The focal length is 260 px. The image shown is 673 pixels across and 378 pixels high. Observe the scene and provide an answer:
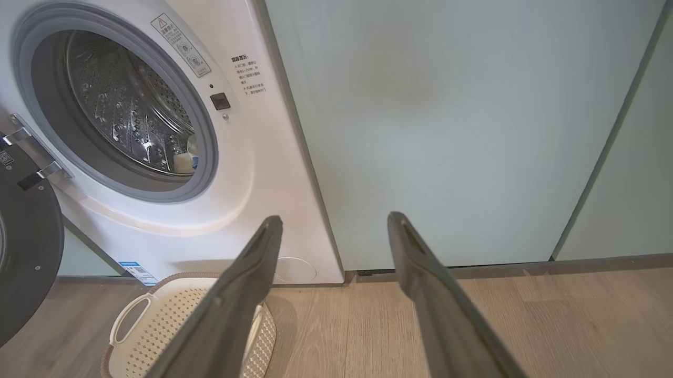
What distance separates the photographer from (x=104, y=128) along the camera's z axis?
0.514 metres

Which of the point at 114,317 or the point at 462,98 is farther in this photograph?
the point at 114,317

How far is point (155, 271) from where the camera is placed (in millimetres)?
654

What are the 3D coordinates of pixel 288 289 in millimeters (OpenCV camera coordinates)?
(-117, 259, 650)

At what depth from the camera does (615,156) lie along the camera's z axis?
13.19 inches

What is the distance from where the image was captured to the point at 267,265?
0.087m

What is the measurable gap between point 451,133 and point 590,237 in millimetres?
352

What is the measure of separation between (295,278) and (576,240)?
56.3 centimetres

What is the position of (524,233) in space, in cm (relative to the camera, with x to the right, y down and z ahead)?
(33.4, 8.2, 44.1)

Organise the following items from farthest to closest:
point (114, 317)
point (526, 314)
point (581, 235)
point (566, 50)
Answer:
1. point (114, 317)
2. point (526, 314)
3. point (581, 235)
4. point (566, 50)

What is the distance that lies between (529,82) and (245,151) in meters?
0.387

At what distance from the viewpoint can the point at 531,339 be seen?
1.498ft

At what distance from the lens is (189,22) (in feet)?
0.927

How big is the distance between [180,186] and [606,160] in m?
0.684

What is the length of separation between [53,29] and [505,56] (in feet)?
1.830

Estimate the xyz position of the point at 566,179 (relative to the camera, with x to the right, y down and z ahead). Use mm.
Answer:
(342, -12, 366)

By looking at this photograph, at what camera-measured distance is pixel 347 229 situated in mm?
475

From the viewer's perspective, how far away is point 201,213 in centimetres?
50.7

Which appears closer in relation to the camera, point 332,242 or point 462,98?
point 462,98

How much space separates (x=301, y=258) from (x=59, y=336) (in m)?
0.784

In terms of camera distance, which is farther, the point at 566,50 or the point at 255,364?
the point at 255,364

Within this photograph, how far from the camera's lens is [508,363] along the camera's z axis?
0.173 feet

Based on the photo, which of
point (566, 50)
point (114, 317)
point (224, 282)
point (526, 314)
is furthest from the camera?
point (114, 317)
